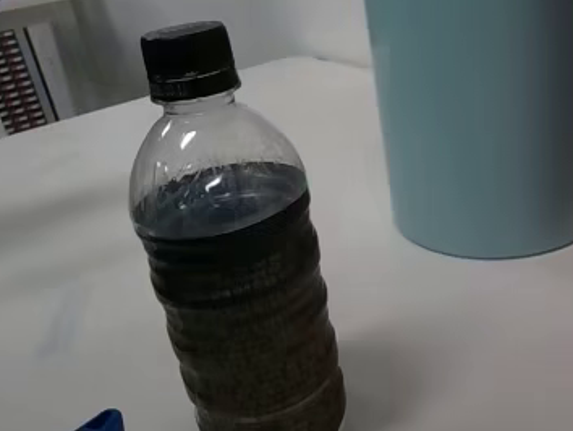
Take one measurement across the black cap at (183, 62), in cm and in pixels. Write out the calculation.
Real size ≈ 3.0 cm
Endpoints: (145, 70), (231, 53)
Size in pixels = √((231 - 145)² + (70 - 53)²) = 88 px
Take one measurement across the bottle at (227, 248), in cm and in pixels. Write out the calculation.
Real size ≈ 6.4 cm
Endpoints: (149, 264), (314, 231)
Size in pixels = √((314 - 149)² + (264 - 231)²) = 168 px
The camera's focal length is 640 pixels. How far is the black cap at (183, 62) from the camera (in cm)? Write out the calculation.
Depth = focal length · real size / size in pixels = 640 · 3.0 / 88 = 21.8 cm
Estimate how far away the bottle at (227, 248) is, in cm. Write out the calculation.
Depth = focal length · real size / size in pixels = 640 · 6.4 / 168 = 24.4 cm
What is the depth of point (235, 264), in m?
0.23
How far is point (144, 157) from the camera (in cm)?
23.2
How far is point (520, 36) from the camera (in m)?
0.34
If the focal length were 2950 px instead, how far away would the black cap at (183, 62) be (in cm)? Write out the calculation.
Depth = focal length · real size / size in pixels = 2950 · 3.0 / 88 = 100.6 cm
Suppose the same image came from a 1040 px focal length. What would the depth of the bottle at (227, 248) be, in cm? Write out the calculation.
Depth = focal length · real size / size in pixels = 1040 · 6.4 / 168 = 39.6 cm
